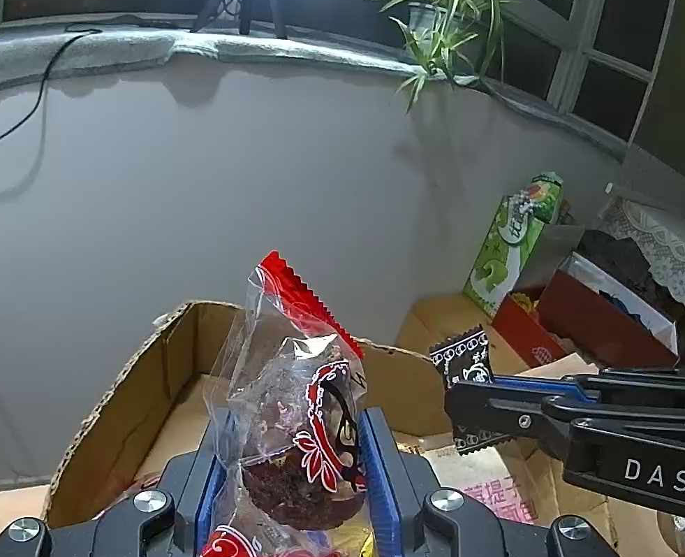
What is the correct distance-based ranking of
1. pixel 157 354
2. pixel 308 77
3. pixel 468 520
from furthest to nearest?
pixel 308 77 > pixel 157 354 > pixel 468 520

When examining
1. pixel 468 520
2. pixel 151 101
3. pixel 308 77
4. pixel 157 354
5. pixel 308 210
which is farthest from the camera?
pixel 308 210

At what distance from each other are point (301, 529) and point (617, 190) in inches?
47.95

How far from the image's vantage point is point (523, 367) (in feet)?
2.569

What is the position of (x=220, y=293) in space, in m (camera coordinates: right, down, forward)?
(-0.185, 0.021, 0.634)

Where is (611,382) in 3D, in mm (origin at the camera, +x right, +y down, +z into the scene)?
(124, 44, 164)

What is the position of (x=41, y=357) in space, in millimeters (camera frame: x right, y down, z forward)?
(-457, 115, 530)

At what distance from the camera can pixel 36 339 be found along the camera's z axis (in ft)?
1.682

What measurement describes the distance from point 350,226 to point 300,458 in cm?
61.6

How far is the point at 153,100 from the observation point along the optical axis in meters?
0.436

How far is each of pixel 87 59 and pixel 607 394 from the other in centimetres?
53.2

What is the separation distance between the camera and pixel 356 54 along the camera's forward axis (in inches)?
21.48

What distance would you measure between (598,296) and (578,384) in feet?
2.091

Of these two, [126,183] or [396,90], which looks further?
[396,90]

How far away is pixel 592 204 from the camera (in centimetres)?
103.3

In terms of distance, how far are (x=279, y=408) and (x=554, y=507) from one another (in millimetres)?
223

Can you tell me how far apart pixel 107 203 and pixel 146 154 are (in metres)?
0.081

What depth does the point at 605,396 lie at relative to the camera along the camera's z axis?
0.540 feet

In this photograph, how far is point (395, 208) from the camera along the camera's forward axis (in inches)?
28.07

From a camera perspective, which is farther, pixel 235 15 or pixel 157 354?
pixel 235 15

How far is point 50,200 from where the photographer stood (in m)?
0.432

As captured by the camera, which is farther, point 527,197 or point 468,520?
point 527,197

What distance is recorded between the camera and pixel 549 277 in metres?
0.870
